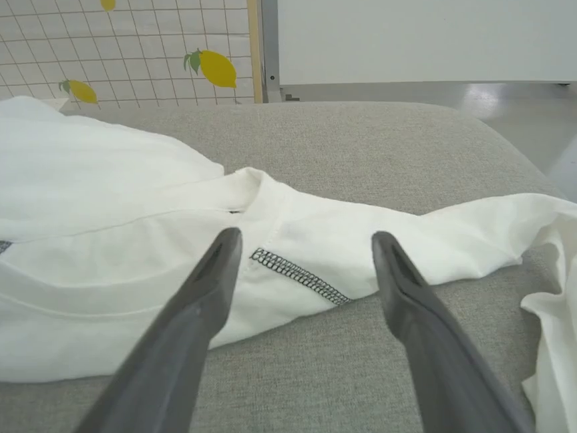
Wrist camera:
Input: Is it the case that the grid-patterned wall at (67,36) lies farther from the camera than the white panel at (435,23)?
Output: No
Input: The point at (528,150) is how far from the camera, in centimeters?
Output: Approx. 90.1 cm
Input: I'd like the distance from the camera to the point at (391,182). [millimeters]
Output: Approx. 249 mm
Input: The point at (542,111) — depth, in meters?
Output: Approx. 1.042 m
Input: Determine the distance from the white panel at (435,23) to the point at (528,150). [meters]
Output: Approx. 0.443 m
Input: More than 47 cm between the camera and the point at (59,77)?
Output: Yes
